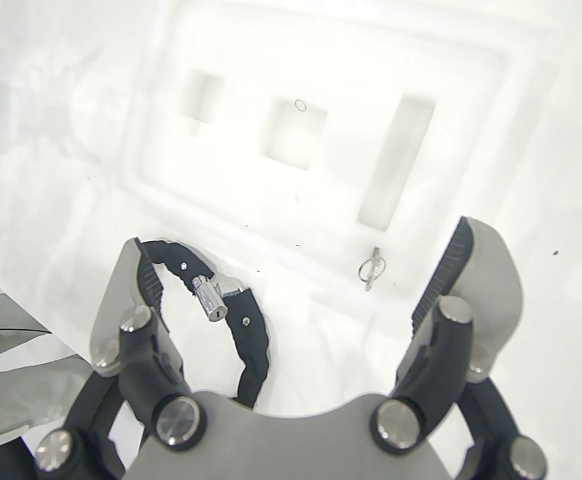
[INFO] distance from camera to the point at (378, 224): 0.212m
[INFO] the point at (110, 4) camera distance: 0.315m
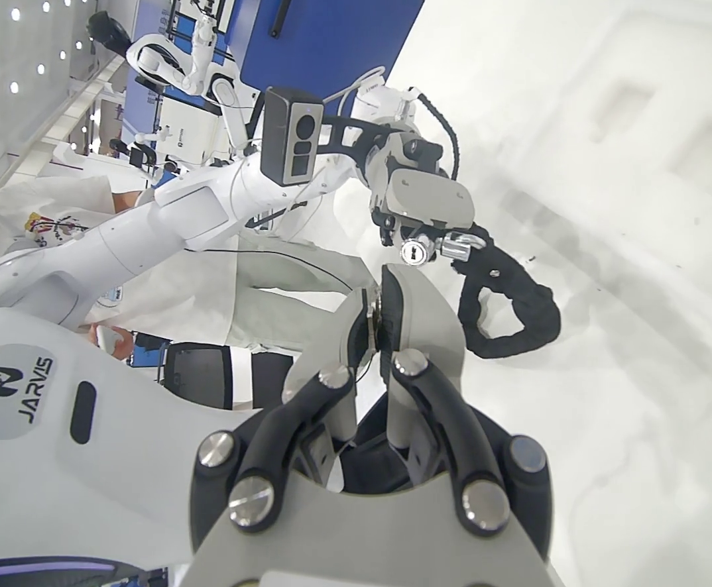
[INFO] distance from camera to the point at (369, 55): 0.896m
[INFO] the point at (563, 165) camera distance: 0.311m
